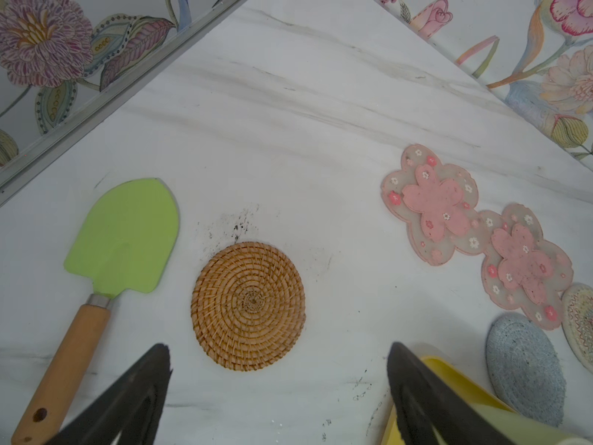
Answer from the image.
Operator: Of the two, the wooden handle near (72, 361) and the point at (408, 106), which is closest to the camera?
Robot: the wooden handle near (72, 361)
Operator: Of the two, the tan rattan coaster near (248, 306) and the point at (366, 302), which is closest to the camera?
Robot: the tan rattan coaster near (248, 306)
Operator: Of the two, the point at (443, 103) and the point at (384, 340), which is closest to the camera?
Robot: the point at (384, 340)
